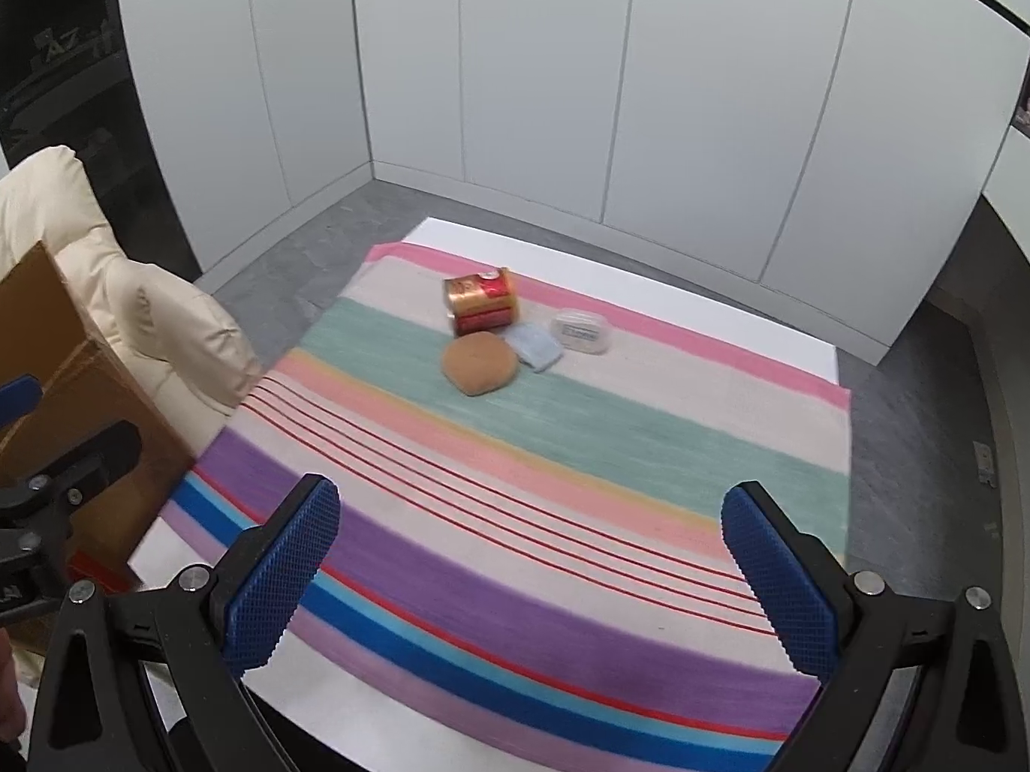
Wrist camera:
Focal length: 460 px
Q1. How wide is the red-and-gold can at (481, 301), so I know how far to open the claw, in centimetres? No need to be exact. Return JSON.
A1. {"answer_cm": 6}

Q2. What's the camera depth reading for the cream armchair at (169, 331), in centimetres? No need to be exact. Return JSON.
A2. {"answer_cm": 39}

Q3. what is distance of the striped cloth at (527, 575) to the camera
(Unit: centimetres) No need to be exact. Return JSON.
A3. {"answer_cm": 30}

